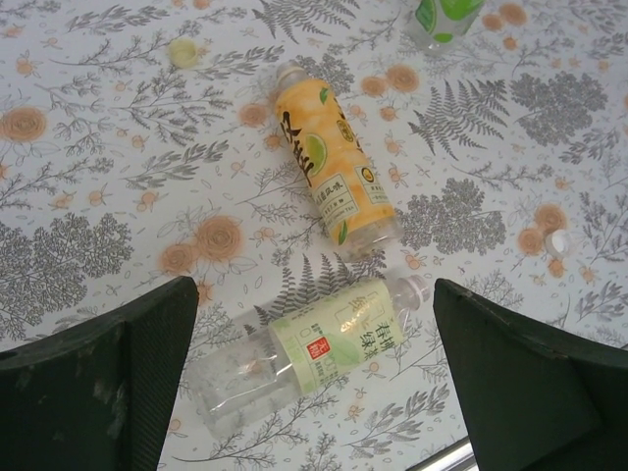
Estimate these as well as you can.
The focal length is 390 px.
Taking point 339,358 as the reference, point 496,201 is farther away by 12.8 cm.
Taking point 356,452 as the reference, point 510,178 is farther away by 11.3 cm.
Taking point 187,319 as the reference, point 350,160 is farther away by 20.1 cm.
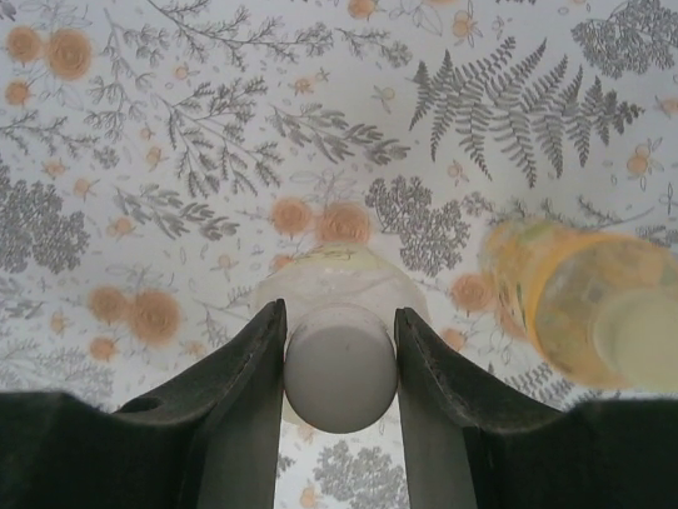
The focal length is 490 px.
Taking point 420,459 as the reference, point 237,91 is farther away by 27.8 cm.
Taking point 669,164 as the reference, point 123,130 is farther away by 6.0 cm.
